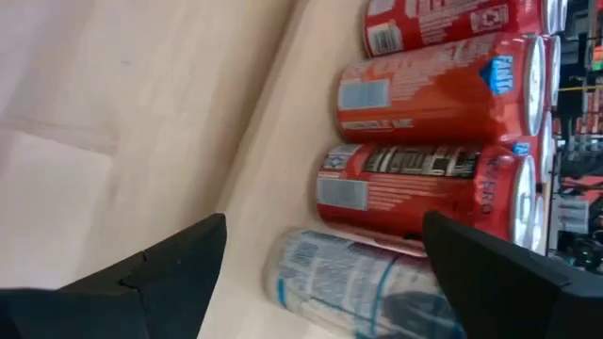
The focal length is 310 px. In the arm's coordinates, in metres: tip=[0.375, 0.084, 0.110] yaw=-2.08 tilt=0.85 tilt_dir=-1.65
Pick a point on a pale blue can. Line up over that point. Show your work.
Pale blue can: pixel (349, 277)
Going straight down, the gripper lands at: (180, 195)
Offset right in the picture ≈ 0.041 m
Offset up in the picture ≈ -0.037 m
Picture right, in the arm's axes = (cos(yaw), sin(yaw)) = (cos(-2.08), sin(-2.08)) = (-0.487, -0.873)
Picture up, in the arm's axes = (-sin(yaw), cos(yaw)) = (0.873, -0.487)
Move = offset right × picture right + offset up × picture up = 0.041 × (-0.487, -0.873) + (-0.037) × (0.873, -0.487) = (-0.052, -0.018) m
Goal = tip + move = (0.375, 0.084) + (-0.052, -0.018) = (0.323, 0.066) m
Distance to move = √((-0.052)² + (-0.018)²) = 0.055 m
Already lined up (within 0.02 m)? 0.055 ≥ 0.02, so no
